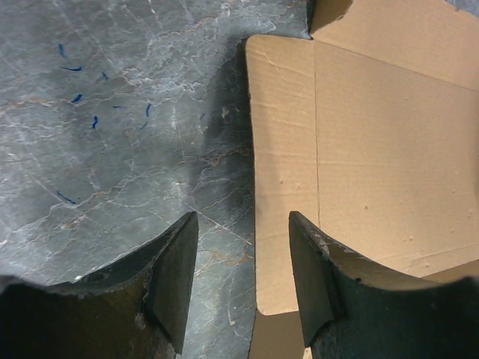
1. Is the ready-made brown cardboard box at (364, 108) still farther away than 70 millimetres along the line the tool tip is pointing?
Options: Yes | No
Yes
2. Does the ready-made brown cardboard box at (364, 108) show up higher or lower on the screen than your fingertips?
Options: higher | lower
higher
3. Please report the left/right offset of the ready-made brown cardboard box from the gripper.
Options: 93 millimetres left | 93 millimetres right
93 millimetres right
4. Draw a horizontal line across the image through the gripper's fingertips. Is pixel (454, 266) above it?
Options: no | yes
no
